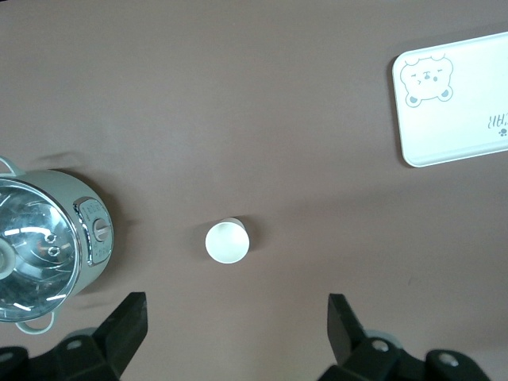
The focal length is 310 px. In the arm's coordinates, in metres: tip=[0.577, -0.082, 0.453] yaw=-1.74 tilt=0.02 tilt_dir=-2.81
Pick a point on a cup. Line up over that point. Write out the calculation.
Cup: at (226, 242)
Where the gripper would land: (249, 201)
Error right in the picture: about -0.041 m
Error up in the picture: about -0.060 m
Picture right, in the arm's axes = (cos(yaw), sin(yaw)) = (cos(-1.74), sin(-1.74)) = (-0.168, -0.986)
Picture up, in the arm's axes = (-sin(yaw), cos(yaw)) = (0.986, -0.168)
Move = error right * picture right + error up * picture up = -0.041 * (-0.168, -0.986) + (-0.060) * (0.986, -0.168) = (-0.052, 0.051) m
Target = tip + move = (0.577, -0.082) + (-0.052, 0.051) = (0.525, -0.031) m
Distance to move = sqrt((-0.052)^2 + 0.051^2) = 0.073 m
Lined up before moving (within 0.02 m)? 0.073 >= 0.02, so no
